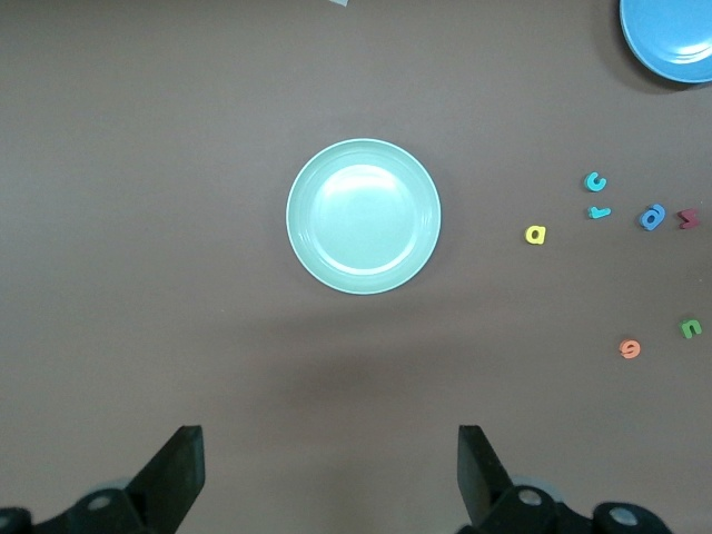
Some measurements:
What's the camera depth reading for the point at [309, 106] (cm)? 55.5
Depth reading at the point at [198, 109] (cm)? 55.4
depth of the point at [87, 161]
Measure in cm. 56.2
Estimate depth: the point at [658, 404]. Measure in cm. 61.5
